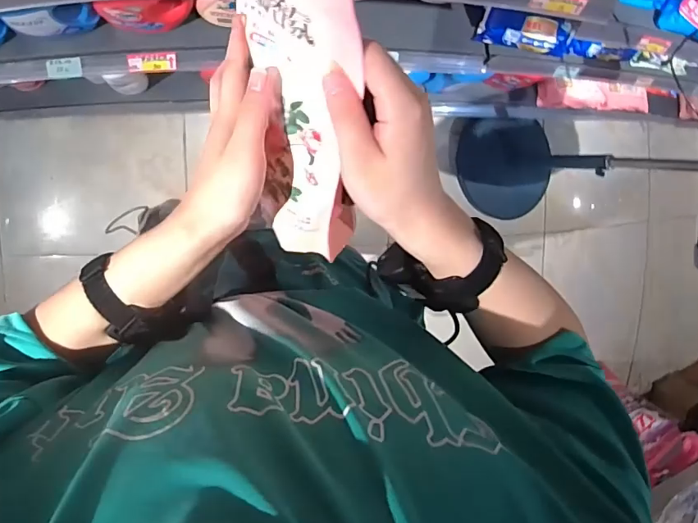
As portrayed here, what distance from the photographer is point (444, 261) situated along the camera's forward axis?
1.116 ft

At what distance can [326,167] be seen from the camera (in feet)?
1.118

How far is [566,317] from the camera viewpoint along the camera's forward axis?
0.390 meters

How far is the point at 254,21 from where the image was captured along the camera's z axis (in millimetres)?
308

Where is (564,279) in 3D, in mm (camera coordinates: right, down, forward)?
(794, 84, 1726)

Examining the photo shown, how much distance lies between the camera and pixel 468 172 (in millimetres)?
1534

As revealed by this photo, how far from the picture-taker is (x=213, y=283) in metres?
0.501

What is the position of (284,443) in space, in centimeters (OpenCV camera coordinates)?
(-2.6, 8.5, 22.4)

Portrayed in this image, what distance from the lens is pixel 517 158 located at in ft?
5.154

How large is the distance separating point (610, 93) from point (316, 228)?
145.2 cm

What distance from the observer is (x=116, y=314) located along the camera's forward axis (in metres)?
0.340

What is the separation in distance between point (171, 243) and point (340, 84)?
15.2cm

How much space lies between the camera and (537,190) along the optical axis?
161.9cm

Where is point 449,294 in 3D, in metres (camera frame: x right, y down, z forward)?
(0.076, 0.025, 0.375)

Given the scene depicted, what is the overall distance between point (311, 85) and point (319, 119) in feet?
0.075

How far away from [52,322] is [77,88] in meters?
1.042
